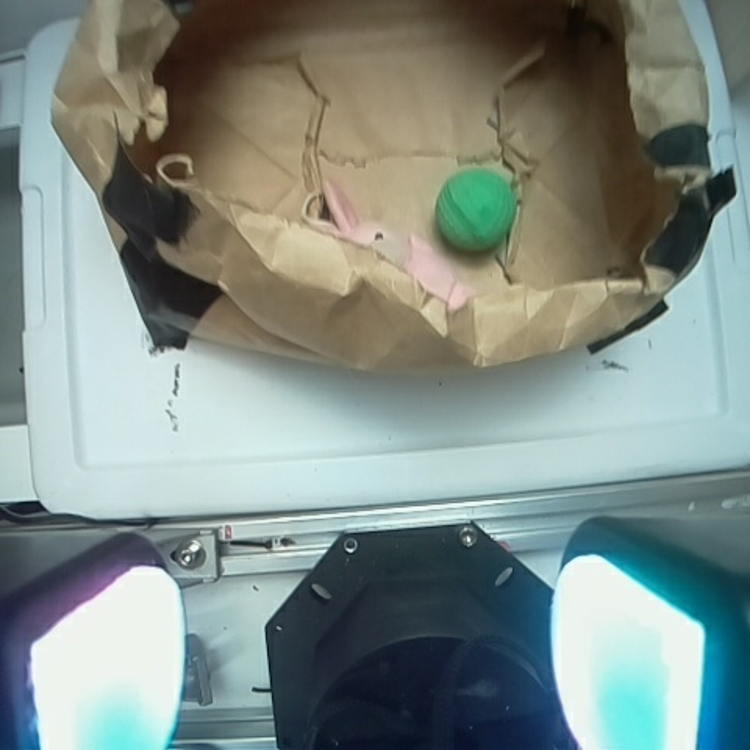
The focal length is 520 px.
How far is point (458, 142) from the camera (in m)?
0.285
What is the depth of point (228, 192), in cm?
28.5
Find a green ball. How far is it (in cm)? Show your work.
Location: (478, 211)
Edge pixels: (472, 253), (478, 167)
Size in the image = √((478 - 472)² + (253 - 167)²) = 86 px
Real size ≈ 4.3 cm
Depth = focal length · real size / size in the image = 520 · 4.3 / 86 = 26.0 cm
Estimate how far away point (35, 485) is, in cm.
28.4
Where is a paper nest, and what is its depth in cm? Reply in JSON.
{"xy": [344, 313], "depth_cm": 18.8}
